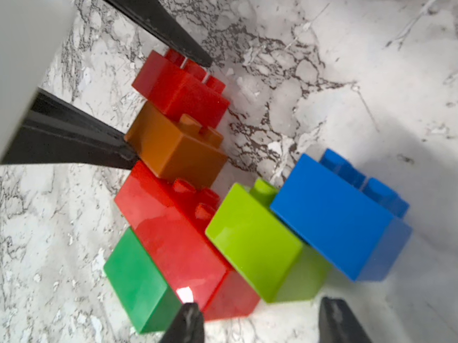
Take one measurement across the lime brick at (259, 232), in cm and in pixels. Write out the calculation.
Physical size ≈ 4.1 cm
Edge pixels: (227, 195), (314, 295)
Apparent size = √((314 - 227)² + (295 - 195)²) = 133 px
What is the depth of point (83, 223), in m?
0.21
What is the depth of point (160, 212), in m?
0.13
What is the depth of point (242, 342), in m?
0.13
